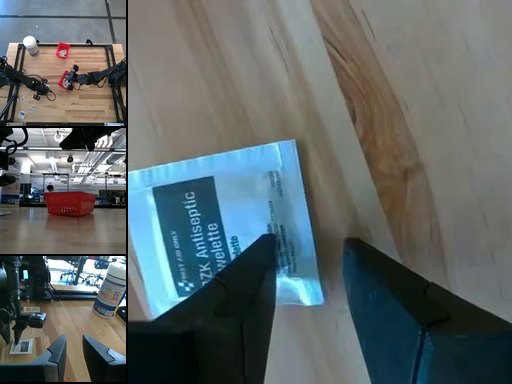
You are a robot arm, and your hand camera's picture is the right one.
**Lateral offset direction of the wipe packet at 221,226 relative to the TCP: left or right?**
left

